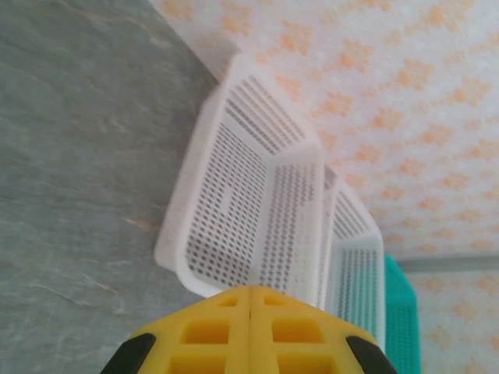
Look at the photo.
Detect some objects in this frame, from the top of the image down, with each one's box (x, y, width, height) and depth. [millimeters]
1. white plastic basket: [154, 55, 170, 250]; 531 mm
2. white plastic basket: [317, 168, 68, 181]; 705 mm
3. teal plastic basket: [385, 255, 36, 119]; 819 mm

